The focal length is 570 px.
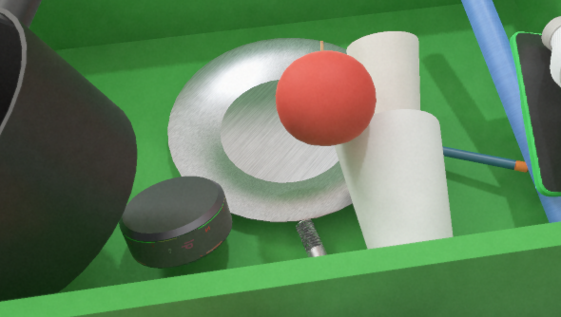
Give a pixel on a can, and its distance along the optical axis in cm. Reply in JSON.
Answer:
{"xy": [176, 222], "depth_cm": 43.0}

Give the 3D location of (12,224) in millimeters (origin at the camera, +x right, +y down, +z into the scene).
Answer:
(-139, 34, 303)

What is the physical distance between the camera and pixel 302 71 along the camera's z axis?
1.296 ft

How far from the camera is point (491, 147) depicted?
538mm

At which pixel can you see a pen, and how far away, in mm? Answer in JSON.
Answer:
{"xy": [485, 158], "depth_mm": 495}

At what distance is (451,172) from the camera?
525 millimetres

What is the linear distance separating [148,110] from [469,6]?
32.8cm

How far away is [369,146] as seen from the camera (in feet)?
1.424

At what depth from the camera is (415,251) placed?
29.9 centimetres

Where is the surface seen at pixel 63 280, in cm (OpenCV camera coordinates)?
(-12.9, 7.3, 34.5)

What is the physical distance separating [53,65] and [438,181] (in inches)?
10.82

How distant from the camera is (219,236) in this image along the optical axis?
44.4cm

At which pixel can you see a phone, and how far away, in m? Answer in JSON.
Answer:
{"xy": [558, 129], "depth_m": 0.469}

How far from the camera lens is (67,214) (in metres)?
0.324

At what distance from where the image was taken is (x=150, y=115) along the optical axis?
1.923ft
